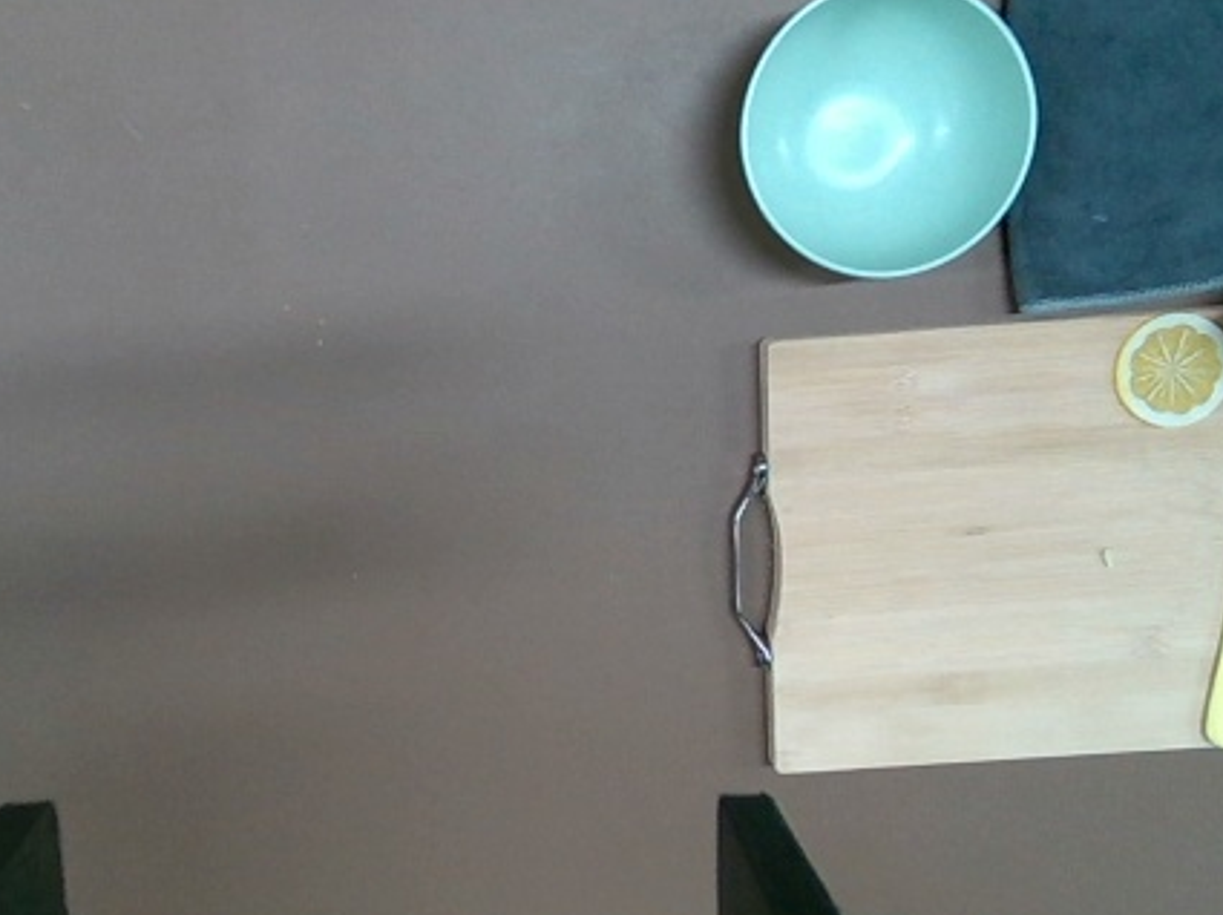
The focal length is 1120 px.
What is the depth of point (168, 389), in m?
0.578
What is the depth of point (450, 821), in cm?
62.0
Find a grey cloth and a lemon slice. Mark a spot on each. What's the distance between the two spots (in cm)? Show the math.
Grey cloth: pixel (1135, 4), depth ≈ 53.5 cm
Lemon slice: pixel (1172, 375), depth ≈ 55.7 cm
Difference in the image plane ≈ 18.2 cm
Depth difference = 55.7 - 53.5 = 2.2 cm
Straight-line distance = √(difference in the image plane² + depth difference²) = √(18.2² + 2.2²) = 18.3 cm
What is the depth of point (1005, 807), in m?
0.610
